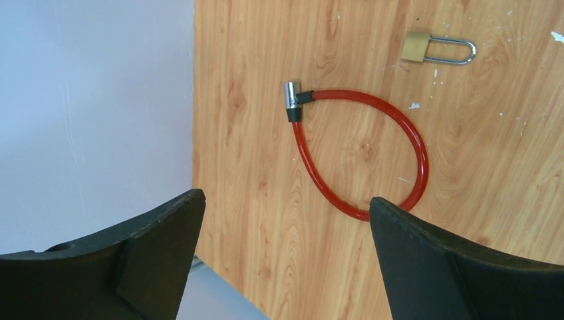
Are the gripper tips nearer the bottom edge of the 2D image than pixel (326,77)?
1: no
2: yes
2
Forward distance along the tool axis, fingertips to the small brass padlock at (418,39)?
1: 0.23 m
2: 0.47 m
1
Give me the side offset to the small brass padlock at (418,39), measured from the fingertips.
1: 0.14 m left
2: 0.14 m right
2
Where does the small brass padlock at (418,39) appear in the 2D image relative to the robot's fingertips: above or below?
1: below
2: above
2
